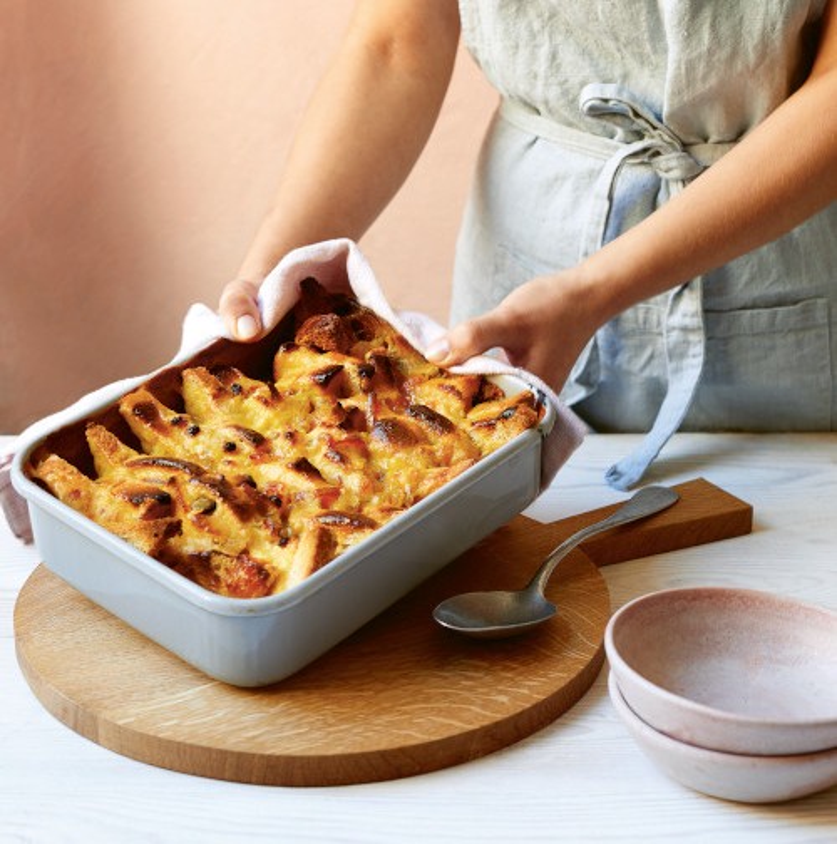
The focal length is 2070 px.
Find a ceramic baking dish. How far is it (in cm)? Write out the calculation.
Pixel: (293, 608)
Edges: (47, 563), (529, 503)
Size in pixels = √((529 − 47)² + (563 − 503)²) = 486 px
Real size ≈ 27.4 cm
Distance = focal length × real size ÷ size in pixels = 2070 × 27.4 ÷ 486 = 116.7 cm
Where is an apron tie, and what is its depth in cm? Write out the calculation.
Pixel: (595, 235)
Edges: (611, 84), (641, 476)
Size in pixels = √((641 − 611)² + (476 − 84)²) = 393 px
Real size ≈ 30.0 cm
Distance = focal length × real size ÷ size in pixels = 2070 × 30.0 ÷ 393 = 158.0 cm
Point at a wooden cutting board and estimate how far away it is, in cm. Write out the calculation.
Pixel: (357, 680)
Edges: (61, 720), (749, 530)
Size in pixels = √((749 − 61)² + (720 − 530)²) = 714 px
Real size ≈ 40.5 cm
Distance = focal length × real size ÷ size in pixels = 2070 × 40.5 ÷ 714 = 117.4 cm
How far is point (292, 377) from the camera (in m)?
1.342
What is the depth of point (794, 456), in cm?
151.5
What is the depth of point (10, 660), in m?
1.231
